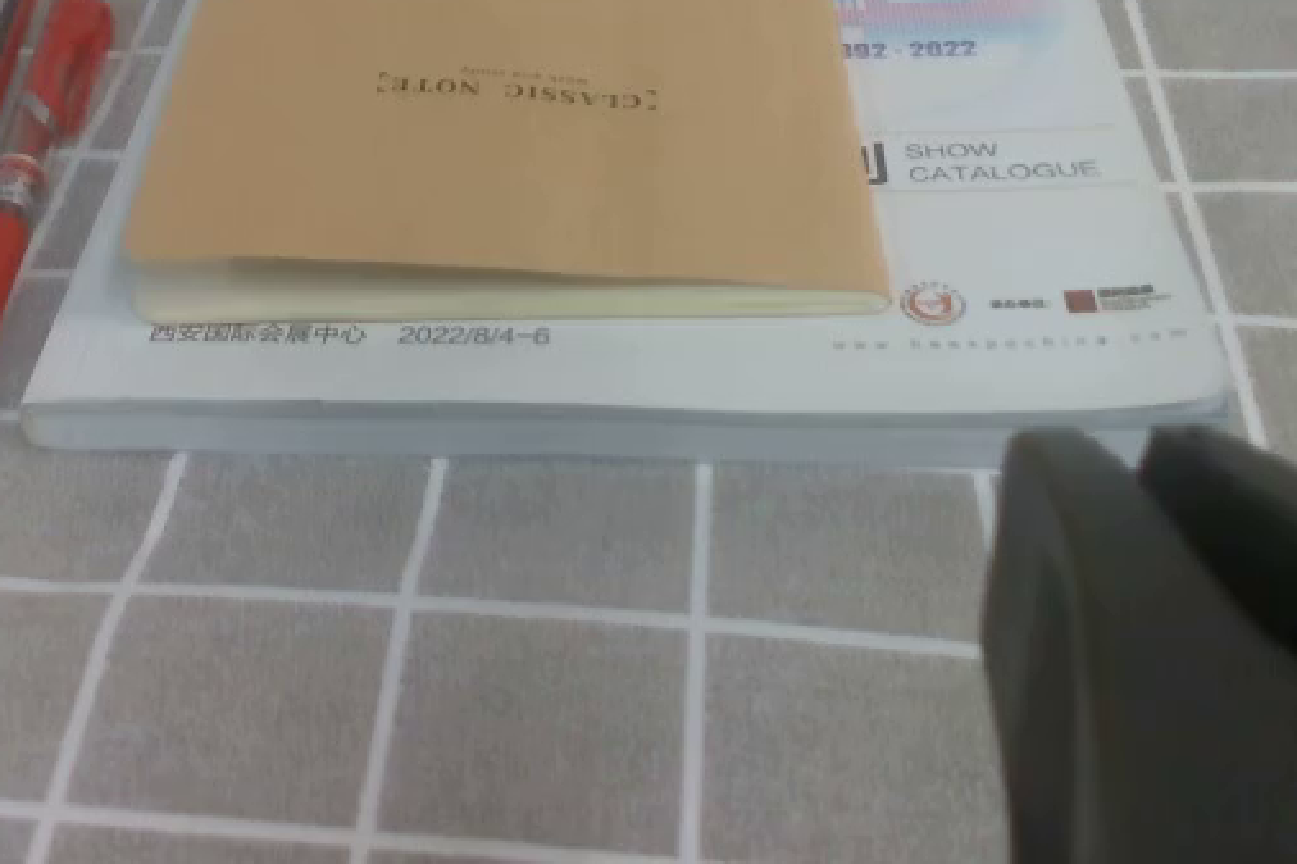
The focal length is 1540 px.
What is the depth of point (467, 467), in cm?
28.1
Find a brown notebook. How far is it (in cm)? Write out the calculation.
Pixel: (516, 57)
Edges: (188, 37), (834, 28)
Size in pixels = √((834 − 188)² + (37 − 28)²) = 646 px
True size ≈ 14.3 cm
Depth = focal length × true size / size in pixels = 1540 × 14.3 / 646 = 34.1 cm
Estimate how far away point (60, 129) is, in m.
0.36
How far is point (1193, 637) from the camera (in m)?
0.09
